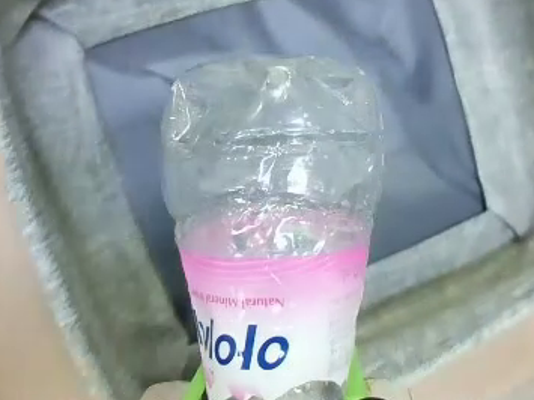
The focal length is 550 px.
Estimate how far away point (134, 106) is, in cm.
26.1
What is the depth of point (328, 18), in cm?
28.3
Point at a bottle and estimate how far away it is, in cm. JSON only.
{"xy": [273, 142], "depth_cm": 9.9}
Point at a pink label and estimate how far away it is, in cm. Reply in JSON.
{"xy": [273, 318], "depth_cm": 10.2}
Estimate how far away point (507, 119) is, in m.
0.31
